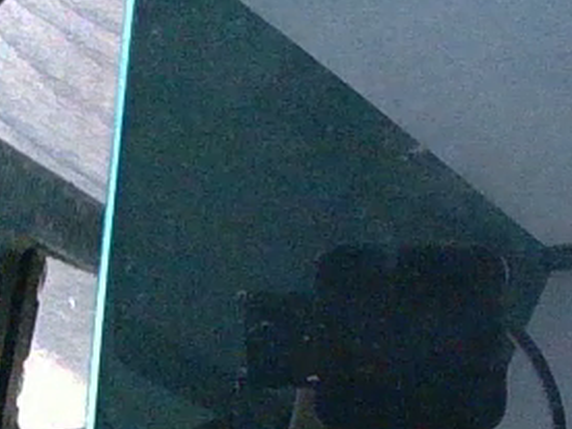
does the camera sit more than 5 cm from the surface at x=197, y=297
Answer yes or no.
Yes
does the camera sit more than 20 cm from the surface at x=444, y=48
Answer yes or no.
No
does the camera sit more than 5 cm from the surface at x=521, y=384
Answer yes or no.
Yes
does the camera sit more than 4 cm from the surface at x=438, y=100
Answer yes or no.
Yes
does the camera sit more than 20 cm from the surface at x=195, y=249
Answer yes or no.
No
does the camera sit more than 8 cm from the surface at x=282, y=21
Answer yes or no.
Yes
